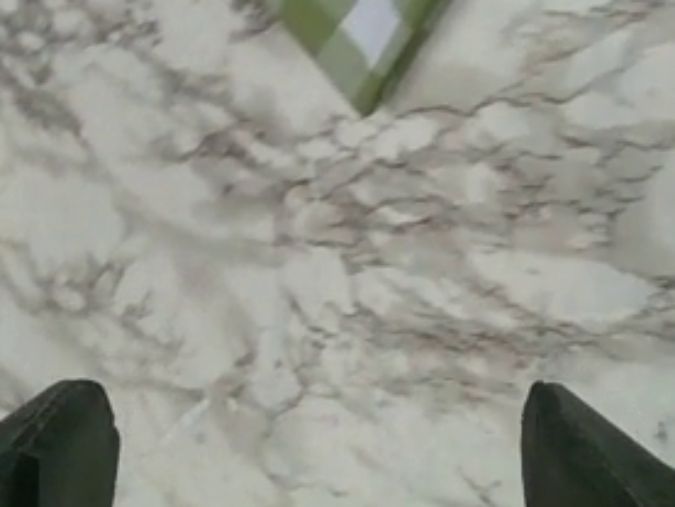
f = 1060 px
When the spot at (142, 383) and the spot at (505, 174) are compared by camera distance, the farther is the spot at (142, 383).
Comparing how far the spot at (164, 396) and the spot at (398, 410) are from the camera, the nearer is the spot at (398, 410).
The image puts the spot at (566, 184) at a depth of 373mm.
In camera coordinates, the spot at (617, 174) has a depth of 359mm.
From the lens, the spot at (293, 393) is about 498mm away.
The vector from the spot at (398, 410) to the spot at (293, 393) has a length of 65mm.
